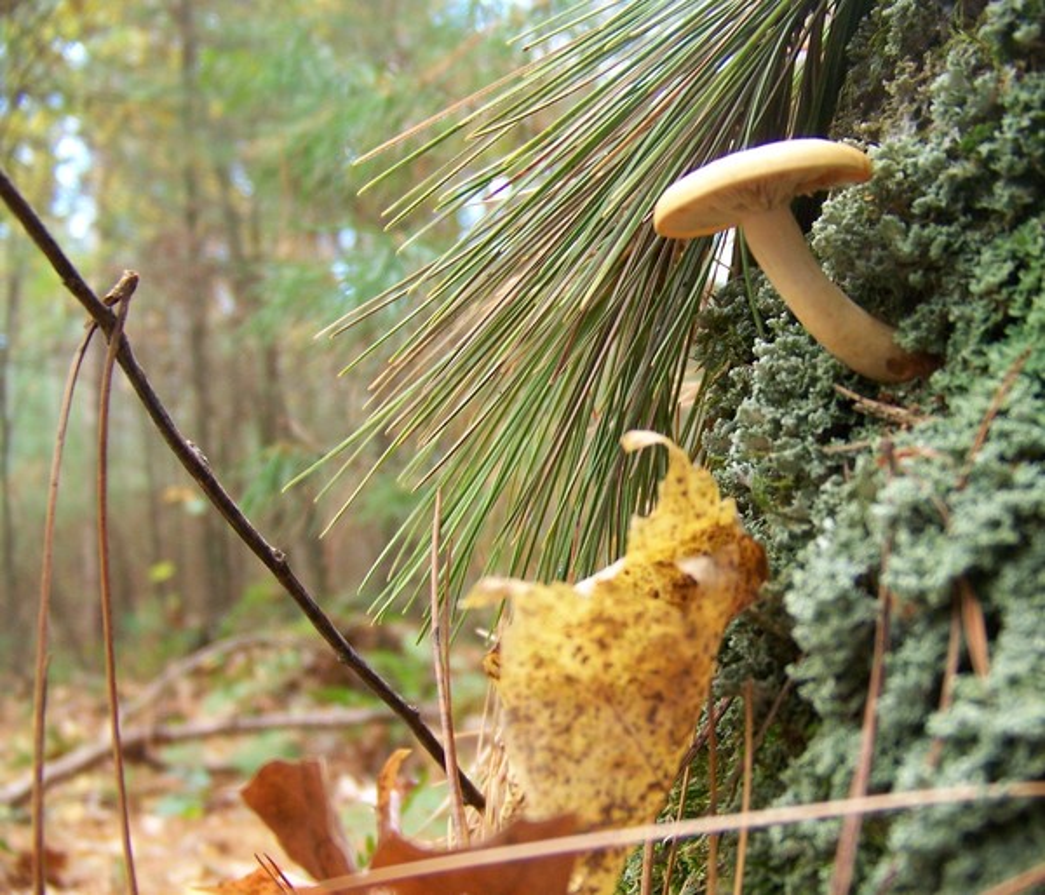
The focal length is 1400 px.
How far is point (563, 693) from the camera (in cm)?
18.0
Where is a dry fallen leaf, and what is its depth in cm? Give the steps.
Position in the image: (622, 659)
Edges: (577, 888), (706, 471)
Size in pixels = √((706 - 577)² + (888 - 471)²) = 436 px
Actual size ≈ 5.6 cm
Depth = focal length × actual size / size in pixels = 1400 × 5.6 / 436 = 18.0 cm
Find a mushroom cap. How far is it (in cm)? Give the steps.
Position in the image: (755, 185)
Edges: (653, 216), (861, 152)
Size in pixels = √((861 - 653)² + (216 - 152)²) = 218 px
Actual size ≈ 2.9 cm
Depth = focal length × actual size / size in pixels = 1400 × 2.9 / 218 = 18.6 cm
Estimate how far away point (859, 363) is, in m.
0.200
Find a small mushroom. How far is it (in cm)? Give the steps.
Position in the image: (786, 244)
Edges: (720, 161), (904, 380)
Size in pixels = √((904 - 720)² + (380 - 161)²) = 286 px
Actual size ≈ 4.0 cm
Depth = focal length × actual size / size in pixels = 1400 × 4.0 / 286 = 19.6 cm
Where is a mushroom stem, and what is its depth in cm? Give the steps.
Position in the image: (826, 302)
Edges: (744, 216), (901, 380)
Size in pixels = √((901 - 744)² + (380 - 216)²) = 227 px
Actual size ≈ 3.2 cm
Depth = focal length × actual size / size in pixels = 1400 × 3.2 / 227 = 19.7 cm
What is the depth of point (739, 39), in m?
0.226
